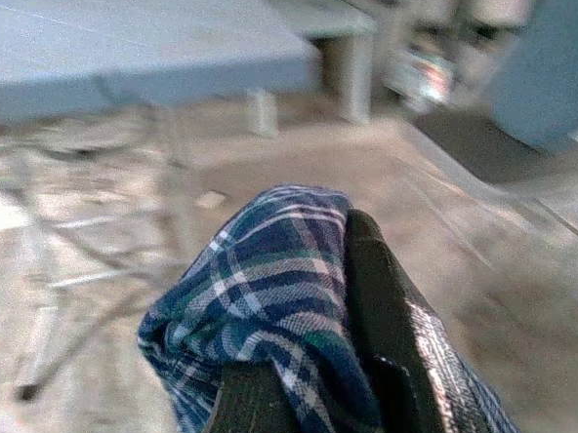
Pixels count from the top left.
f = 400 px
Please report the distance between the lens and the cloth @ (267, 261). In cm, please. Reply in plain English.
About 7.0 centimeters from the camera.
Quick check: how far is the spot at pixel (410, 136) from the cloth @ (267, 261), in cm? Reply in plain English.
Looks like 96.3 centimeters.
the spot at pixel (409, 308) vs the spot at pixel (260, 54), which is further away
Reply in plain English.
The spot at pixel (260, 54), it's more distant.
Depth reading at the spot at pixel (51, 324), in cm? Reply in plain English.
101.5 centimeters from the camera.
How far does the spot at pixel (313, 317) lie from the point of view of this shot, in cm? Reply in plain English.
Its depth is about 6.2 centimeters.
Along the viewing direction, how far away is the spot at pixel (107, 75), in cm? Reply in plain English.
The depth is 40.7 centimeters.
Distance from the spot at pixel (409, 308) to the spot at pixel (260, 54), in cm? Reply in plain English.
The distance is about 42.2 centimeters.
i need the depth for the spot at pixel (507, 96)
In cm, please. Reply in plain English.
It's roughly 92.7 centimeters from the lens.
